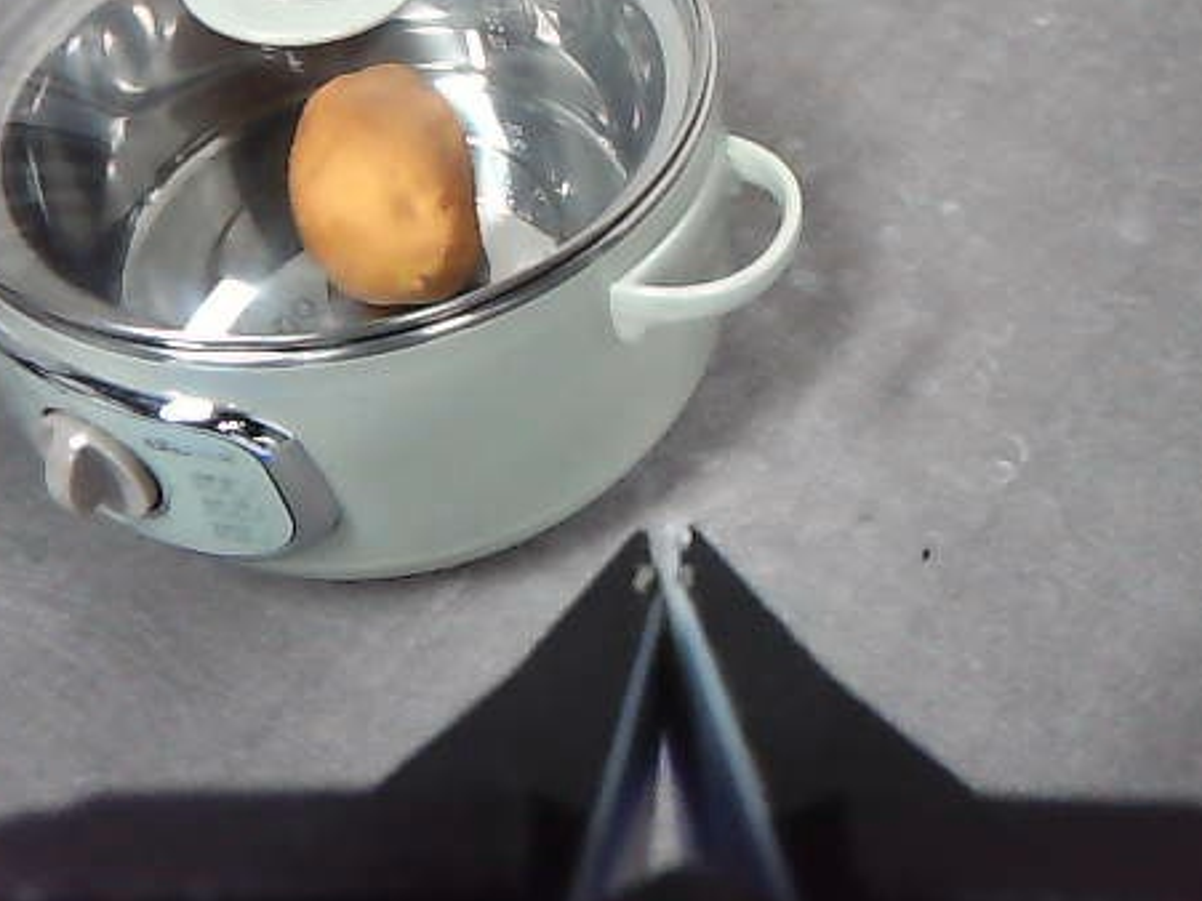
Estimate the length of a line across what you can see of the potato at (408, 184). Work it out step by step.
Actual size ≈ 5.9 cm
Edges: (292, 199), (472, 176)
Size in the image = √((472 - 292)² + (199 - 176)²) = 181 px
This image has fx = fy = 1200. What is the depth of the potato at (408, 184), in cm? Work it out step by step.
Depth = focal length · actual size / size in the image = 1200 · 5.9 / 181 = 39.1 cm
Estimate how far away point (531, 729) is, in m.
0.087
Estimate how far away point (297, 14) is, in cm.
33.4
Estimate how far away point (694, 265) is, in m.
0.359
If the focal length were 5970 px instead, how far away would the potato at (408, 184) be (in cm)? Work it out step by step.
Depth = focal length · actual size / size in the image = 5970 · 5.9 / 181 = 194.6 cm
